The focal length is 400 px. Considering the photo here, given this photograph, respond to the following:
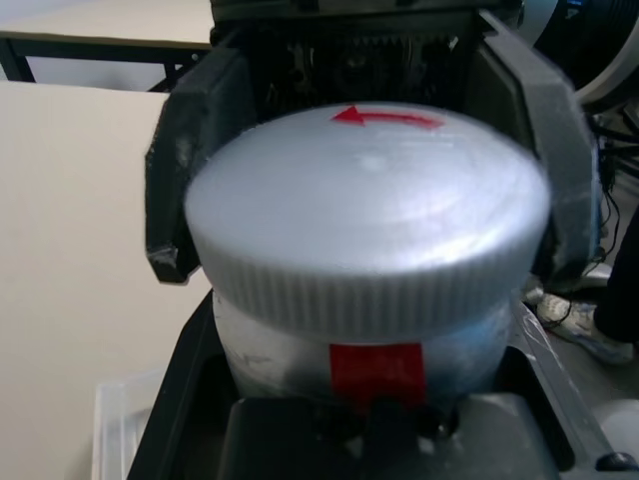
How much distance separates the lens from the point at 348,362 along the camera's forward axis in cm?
6.1

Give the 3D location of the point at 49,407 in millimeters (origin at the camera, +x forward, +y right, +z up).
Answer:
(219, -154, -93)

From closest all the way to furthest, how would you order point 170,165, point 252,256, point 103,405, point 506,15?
point 252,256 → point 170,165 → point 506,15 → point 103,405

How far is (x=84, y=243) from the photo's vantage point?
1.104 ft

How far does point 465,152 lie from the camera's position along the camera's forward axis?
2.59 inches

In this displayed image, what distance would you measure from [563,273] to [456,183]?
0.024m

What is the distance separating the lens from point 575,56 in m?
0.195

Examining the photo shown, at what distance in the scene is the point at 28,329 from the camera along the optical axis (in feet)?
0.856

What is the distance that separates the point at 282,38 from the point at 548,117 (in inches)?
3.17

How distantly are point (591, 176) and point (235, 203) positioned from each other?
59 millimetres

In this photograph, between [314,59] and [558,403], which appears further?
[314,59]

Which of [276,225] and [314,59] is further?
[314,59]

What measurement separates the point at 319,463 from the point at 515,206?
0.047 meters

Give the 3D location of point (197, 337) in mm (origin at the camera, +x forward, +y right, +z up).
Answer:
(85, -27, -21)

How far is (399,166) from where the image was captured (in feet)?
0.214

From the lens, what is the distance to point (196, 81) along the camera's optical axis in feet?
0.296

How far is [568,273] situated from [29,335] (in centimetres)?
30.9

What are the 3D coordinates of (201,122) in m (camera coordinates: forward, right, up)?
(0.081, -0.025, 0.025)

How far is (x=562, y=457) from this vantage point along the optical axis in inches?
2.45

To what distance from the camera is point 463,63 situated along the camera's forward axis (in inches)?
4.43

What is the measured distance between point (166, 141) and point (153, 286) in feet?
0.829

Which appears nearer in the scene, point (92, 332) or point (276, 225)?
point (276, 225)

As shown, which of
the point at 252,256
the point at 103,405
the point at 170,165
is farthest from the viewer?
the point at 103,405
